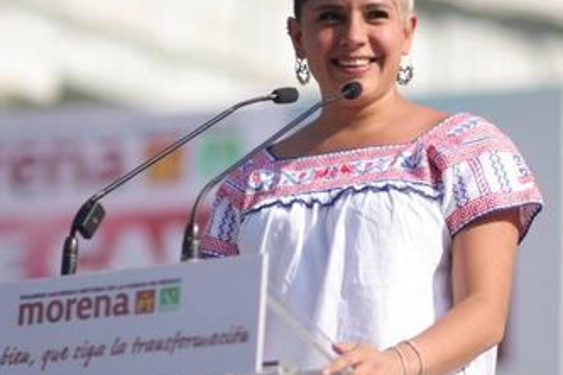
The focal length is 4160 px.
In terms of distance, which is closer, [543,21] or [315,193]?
[315,193]

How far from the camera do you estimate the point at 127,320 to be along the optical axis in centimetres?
732

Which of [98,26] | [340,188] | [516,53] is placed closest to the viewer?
[340,188]

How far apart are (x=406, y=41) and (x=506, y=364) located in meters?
14.3

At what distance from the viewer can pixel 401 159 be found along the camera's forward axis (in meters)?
7.95

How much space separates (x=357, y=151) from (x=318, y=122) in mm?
291

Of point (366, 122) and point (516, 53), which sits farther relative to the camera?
point (516, 53)

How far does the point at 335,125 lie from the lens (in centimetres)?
824

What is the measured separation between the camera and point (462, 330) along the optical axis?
7.56 meters

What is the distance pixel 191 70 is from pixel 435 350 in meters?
32.8

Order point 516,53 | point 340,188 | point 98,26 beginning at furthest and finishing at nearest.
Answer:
1. point 516,53
2. point 98,26
3. point 340,188

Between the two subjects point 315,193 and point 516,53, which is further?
point 516,53

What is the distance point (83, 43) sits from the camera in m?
37.6

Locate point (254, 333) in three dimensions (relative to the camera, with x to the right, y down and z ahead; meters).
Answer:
(-0.05, 0.25, 6.98)

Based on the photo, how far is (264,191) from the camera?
8.16m

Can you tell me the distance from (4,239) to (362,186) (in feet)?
48.9

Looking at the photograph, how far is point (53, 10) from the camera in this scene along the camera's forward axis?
3692 cm

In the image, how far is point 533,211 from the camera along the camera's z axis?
804 cm

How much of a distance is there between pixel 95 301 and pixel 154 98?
31.4m

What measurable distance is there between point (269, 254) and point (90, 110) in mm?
15058

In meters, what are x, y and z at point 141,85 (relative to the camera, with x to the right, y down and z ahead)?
(-1.31, -0.96, 38.88)

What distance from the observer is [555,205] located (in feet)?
72.4

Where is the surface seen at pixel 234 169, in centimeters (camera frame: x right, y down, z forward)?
(-10, -4, 840)
